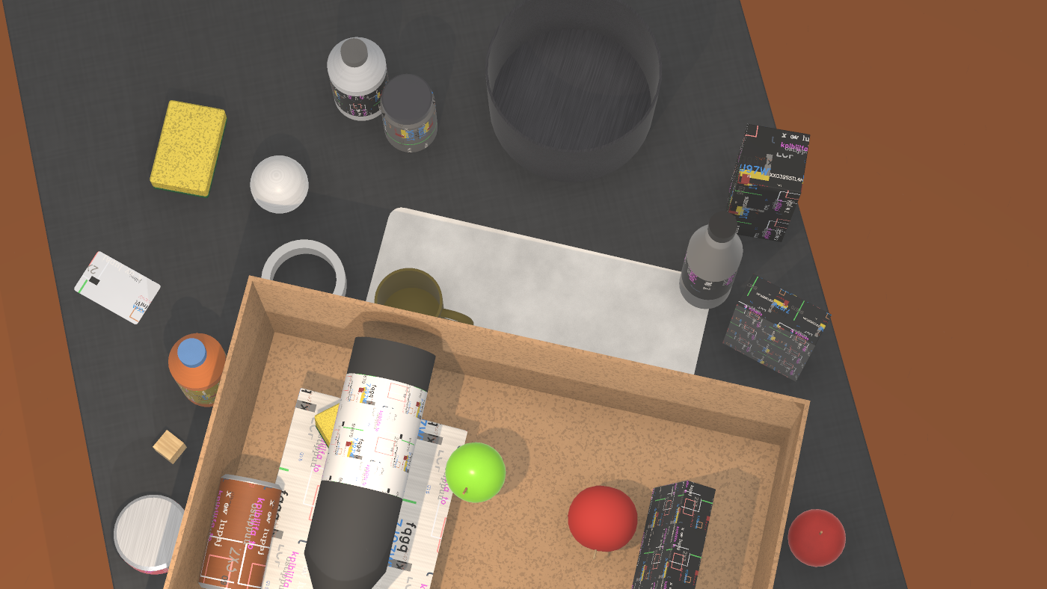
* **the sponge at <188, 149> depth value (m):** 2.55
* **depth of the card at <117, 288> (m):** 2.53
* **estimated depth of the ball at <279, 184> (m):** 2.50
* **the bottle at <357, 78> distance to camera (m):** 2.48
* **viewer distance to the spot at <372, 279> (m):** 2.53
